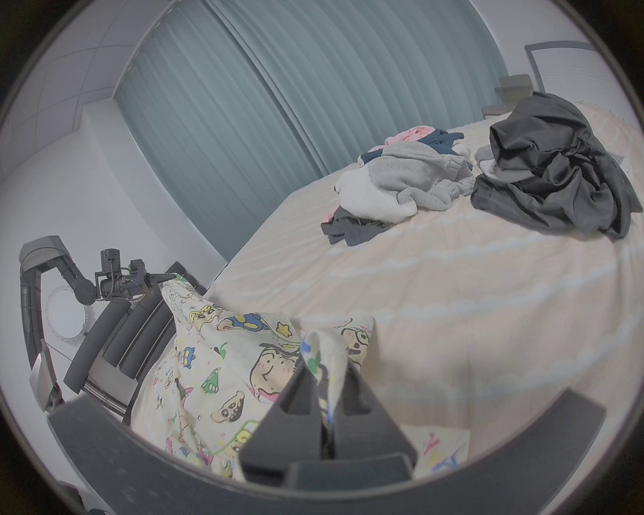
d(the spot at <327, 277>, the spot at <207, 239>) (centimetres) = 214.6
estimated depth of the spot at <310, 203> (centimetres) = 71.4
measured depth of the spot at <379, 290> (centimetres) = 20.2
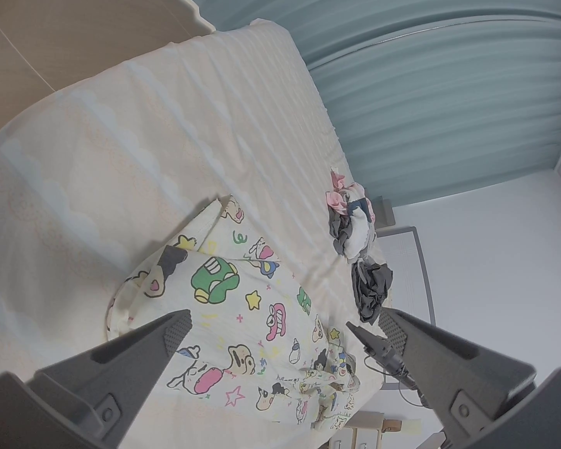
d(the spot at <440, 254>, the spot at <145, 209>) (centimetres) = 219.6
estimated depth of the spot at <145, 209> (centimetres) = 15.2
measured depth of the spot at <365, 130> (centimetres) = 138.7
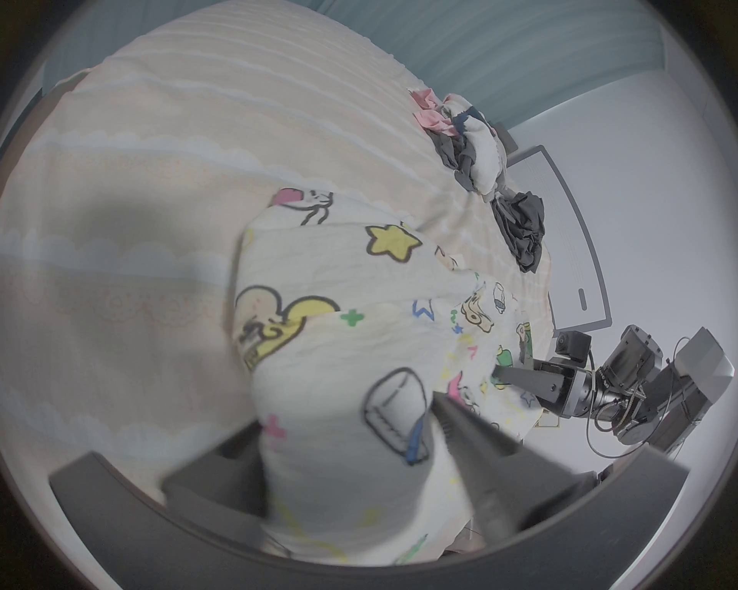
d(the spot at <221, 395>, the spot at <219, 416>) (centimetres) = 1.0
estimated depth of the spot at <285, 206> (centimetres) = 10.8
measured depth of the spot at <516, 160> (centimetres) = 125.4
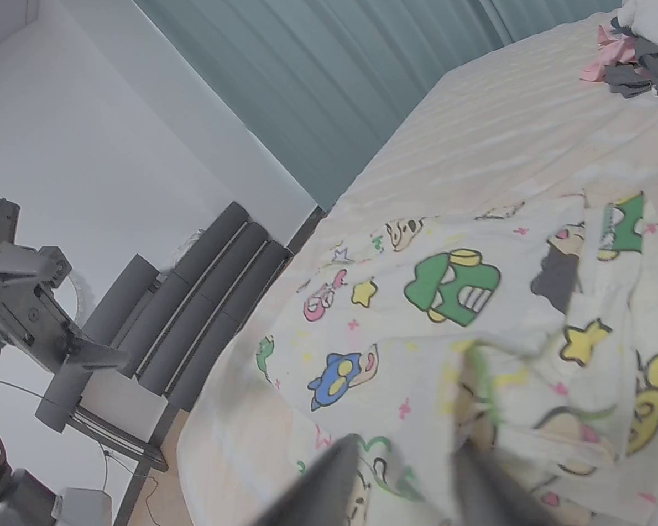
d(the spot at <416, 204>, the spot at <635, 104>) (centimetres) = 28.9
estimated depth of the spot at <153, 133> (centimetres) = 159.2
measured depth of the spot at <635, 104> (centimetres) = 17.3
